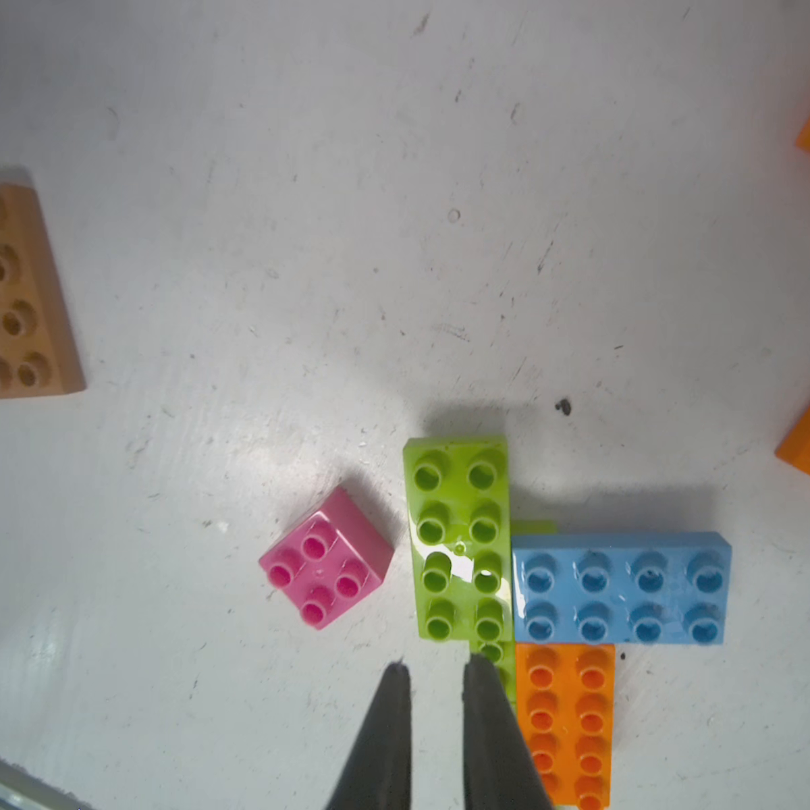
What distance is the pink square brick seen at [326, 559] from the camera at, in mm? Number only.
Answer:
149
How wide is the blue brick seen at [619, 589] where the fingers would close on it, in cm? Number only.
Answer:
3.3
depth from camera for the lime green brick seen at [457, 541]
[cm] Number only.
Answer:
14.4
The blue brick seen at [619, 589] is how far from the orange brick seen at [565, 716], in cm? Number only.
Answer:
5.2
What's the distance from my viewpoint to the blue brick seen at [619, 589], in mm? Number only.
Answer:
141
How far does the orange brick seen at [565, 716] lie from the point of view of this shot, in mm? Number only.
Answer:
159
